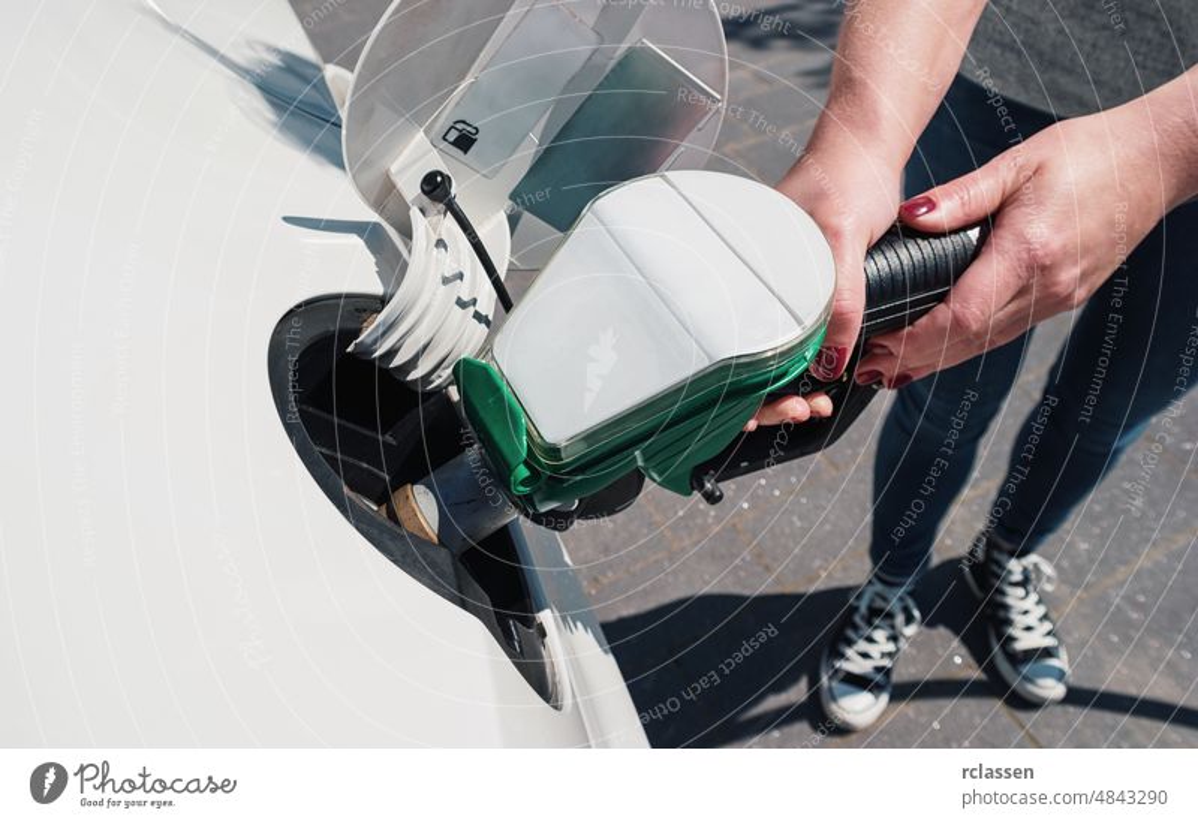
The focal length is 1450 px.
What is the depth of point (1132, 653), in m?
1.791
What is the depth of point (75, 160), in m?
1.089
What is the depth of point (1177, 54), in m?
1.362
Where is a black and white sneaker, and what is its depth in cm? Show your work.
Location: (1019, 619)
Edges: (990, 536), (1047, 702)
Apparent size = √((1047 - 990)² + (702 - 536)²) = 176 px
Real size ≈ 22.0 cm
Depth = focal length × real size / apparent size = 1450 × 22.0 / 176 = 181.2 cm
